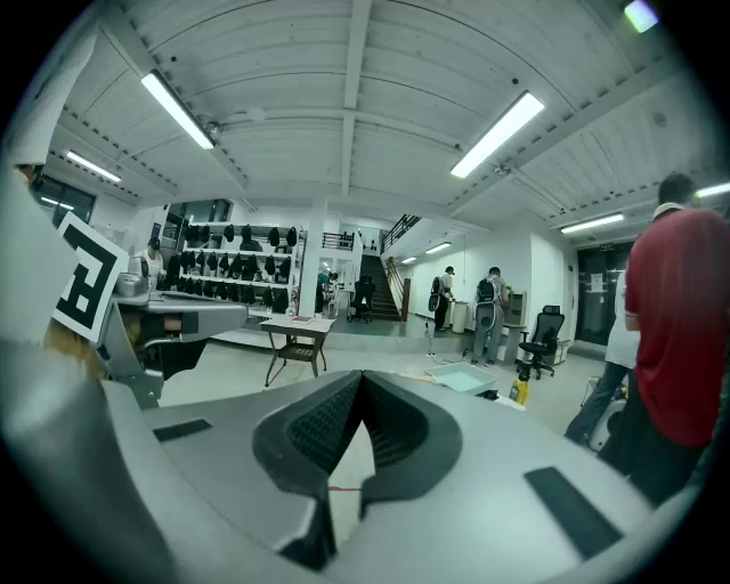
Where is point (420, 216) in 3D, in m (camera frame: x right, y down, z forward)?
(0.987, -1.334, 2.953)

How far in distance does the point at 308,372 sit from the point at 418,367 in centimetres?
148.2

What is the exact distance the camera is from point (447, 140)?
146.5cm

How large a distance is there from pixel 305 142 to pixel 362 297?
298.9cm

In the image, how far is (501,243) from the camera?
286.8 cm

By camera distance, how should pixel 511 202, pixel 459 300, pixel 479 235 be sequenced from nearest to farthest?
pixel 511 202 < pixel 479 235 < pixel 459 300

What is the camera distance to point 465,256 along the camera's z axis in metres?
3.877

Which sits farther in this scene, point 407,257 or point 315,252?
point 407,257

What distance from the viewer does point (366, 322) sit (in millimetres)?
3873

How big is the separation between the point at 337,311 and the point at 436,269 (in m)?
3.188

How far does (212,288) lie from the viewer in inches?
75.25

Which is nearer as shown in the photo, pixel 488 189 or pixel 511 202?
pixel 488 189

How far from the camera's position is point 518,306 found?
2.404 m

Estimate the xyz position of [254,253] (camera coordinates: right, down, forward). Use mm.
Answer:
(-1407, -443, 1939)

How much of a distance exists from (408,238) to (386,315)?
226.0 centimetres

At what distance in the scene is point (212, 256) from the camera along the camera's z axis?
1922mm

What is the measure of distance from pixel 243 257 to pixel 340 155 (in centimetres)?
185.7

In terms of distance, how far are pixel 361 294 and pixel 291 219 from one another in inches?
144.33

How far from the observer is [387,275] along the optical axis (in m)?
5.411

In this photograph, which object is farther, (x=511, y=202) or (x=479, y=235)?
(x=479, y=235)

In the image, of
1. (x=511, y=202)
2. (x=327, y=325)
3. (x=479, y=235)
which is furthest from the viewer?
(x=479, y=235)

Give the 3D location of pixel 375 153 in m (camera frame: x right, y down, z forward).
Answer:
(0.118, -1.708, 1.849)

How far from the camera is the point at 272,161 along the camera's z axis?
198.0 cm
